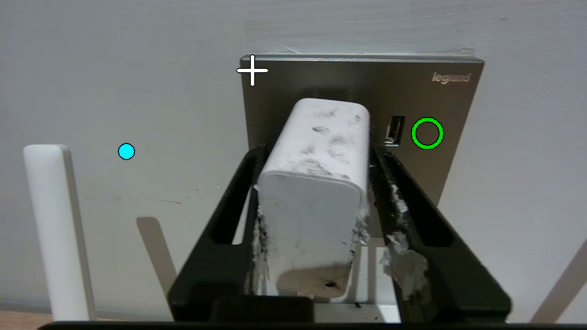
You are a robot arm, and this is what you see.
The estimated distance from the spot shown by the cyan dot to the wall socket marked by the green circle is 5.4 inches.
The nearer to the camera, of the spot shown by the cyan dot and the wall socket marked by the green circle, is the wall socket marked by the green circle.
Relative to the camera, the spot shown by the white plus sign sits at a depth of 4.5 inches.
